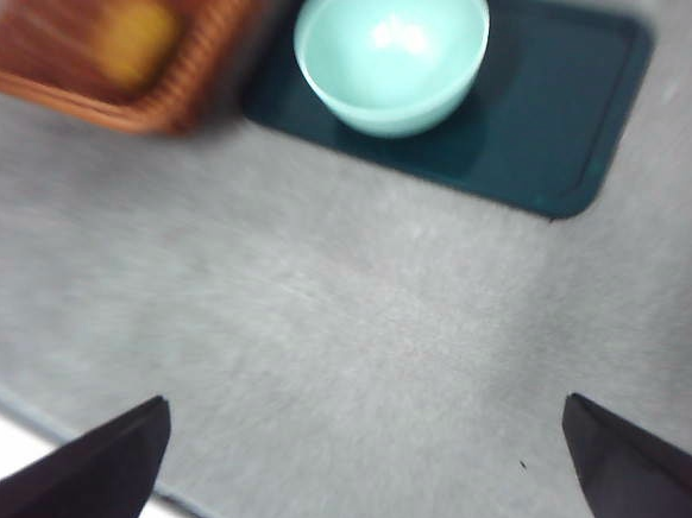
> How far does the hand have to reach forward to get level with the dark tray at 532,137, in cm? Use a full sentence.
Along the tool axis, the dark tray at 532,137 sits beyond the tool tip by 26.1 cm.
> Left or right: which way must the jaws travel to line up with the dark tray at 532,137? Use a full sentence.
Relative to the gripper, the dark tray at 532,137 is on the right.
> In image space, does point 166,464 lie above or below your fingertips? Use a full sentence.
Point 166,464 appears below the fingertips in the frame.
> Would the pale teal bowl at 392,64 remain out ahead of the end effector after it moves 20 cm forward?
yes
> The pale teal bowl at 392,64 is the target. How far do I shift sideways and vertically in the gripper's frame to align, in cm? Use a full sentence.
The alignment correction needed for the pale teal bowl at 392,64 in gripper coordinates is 1.9 cm to the right and 7.9 cm up.
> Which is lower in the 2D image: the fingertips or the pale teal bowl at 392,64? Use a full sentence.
The fingertips are lower in the 2D image.
